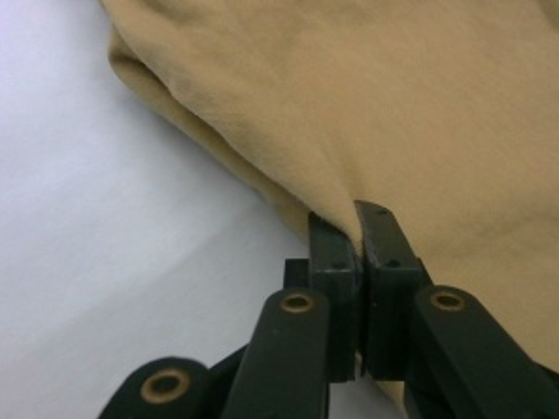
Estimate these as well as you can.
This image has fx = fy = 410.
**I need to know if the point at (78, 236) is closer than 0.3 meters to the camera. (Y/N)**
Y

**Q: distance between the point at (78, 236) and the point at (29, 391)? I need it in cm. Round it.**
~4 centimeters

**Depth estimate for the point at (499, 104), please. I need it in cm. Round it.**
~16 centimeters

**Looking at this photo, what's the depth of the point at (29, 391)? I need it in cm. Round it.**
~9 centimeters

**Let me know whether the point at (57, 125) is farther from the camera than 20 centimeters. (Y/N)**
N

